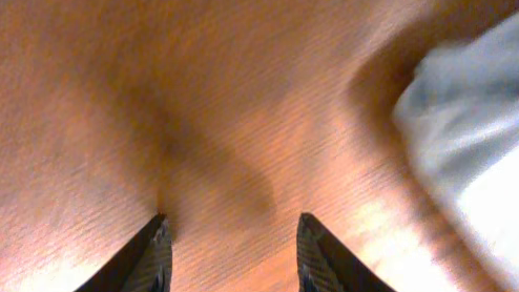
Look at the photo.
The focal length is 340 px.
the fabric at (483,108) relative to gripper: Right by 73 millimeters, up by 29 millimeters, forward by 19 millimeters
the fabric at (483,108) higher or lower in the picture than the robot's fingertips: Higher
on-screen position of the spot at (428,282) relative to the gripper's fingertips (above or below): Below
